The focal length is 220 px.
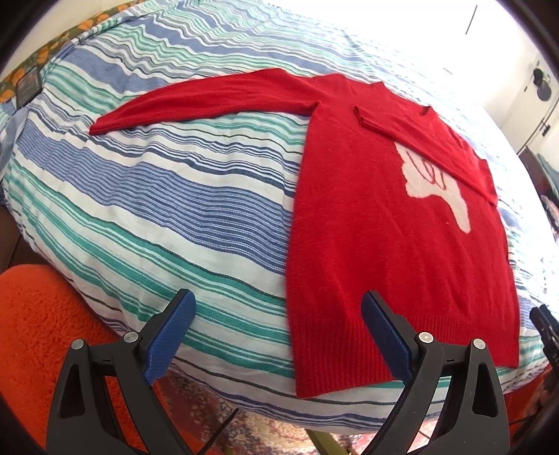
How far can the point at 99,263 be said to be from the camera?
0.106 meters

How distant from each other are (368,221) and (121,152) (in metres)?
0.249

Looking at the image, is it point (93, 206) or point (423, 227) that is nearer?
point (93, 206)

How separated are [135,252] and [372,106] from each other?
0.368 meters

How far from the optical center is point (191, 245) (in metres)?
0.128

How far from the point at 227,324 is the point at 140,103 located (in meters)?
0.289

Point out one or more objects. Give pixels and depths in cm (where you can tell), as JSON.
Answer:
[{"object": "orange rug", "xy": [38, 315]}, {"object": "white motif", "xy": [436, 182], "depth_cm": 20.7}, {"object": "small red sweater", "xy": [377, 245], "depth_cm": 15.0}]

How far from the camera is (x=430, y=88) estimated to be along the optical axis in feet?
1.538

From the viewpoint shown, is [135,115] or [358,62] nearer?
[135,115]

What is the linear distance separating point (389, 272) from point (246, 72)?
0.342 metres

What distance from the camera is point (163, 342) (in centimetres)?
6.9

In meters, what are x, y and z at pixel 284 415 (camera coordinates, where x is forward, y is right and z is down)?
(0.100, 0.004, 0.117)

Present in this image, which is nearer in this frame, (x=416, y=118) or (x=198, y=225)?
(x=198, y=225)

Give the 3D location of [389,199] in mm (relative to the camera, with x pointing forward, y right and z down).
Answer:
(176, 103, -29)

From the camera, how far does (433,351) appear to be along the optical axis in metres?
0.055

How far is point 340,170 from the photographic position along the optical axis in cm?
18.4

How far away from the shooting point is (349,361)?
0.358 feet

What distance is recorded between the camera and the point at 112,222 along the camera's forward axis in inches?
4.86
